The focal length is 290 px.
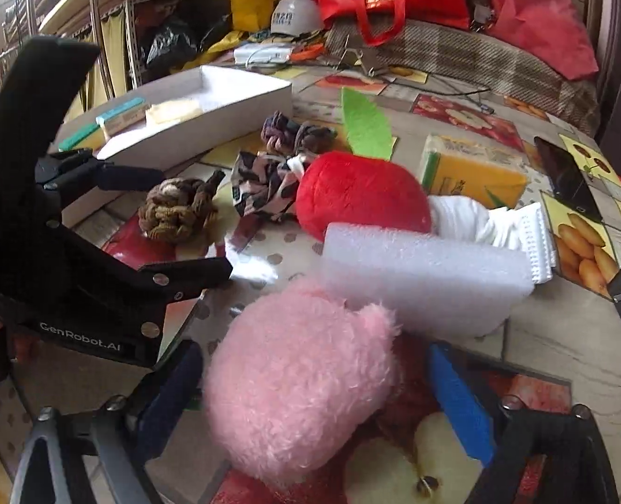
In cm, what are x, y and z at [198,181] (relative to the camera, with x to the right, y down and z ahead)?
(-7.7, -4.9, 18.4)

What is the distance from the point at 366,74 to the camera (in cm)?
45.2

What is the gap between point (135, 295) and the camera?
101mm

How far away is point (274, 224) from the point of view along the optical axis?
0.604 feet

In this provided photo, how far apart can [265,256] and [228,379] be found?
3.68 inches

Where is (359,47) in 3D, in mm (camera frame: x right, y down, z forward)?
(91, -388, 442)

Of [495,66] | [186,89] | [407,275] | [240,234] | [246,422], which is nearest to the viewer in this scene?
[246,422]

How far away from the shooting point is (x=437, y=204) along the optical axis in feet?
0.470

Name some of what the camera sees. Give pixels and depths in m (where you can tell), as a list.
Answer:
- red plush apple (359, 197): 0.114 m
- pink plush toy (299, 379): 0.079 m
- white foam block (425, 272): 0.097 m
- yellow sponge pack (472, 169): 0.151 m
- white folded cloth (504, 225): 0.139 m
- phone (565, 179)

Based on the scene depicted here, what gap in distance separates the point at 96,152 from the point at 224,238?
0.266 m

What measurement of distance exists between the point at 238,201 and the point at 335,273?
0.095m

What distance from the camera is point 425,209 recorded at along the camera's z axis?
0.118 meters

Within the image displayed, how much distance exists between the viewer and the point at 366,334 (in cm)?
9.0

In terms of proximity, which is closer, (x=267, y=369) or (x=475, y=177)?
(x=267, y=369)

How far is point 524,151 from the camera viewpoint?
0.915 feet

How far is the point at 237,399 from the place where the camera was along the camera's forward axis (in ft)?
0.251

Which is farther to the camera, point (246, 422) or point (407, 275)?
point (407, 275)

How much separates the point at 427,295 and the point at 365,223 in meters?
0.037
